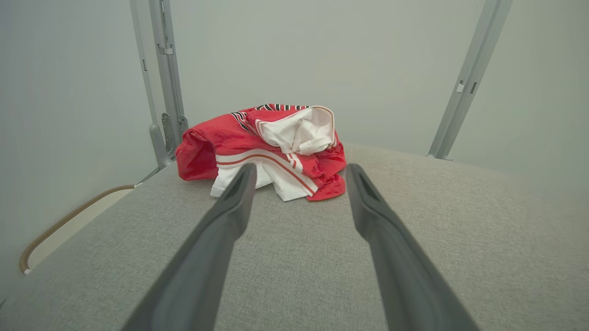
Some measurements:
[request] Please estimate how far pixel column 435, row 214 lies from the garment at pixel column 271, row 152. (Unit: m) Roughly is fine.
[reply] 0.23 m
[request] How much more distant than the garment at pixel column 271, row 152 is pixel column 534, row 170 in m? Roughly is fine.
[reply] 0.40 m
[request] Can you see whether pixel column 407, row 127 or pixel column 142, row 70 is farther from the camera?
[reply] Pixel column 407, row 127
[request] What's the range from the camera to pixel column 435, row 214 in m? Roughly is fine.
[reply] 0.29 m
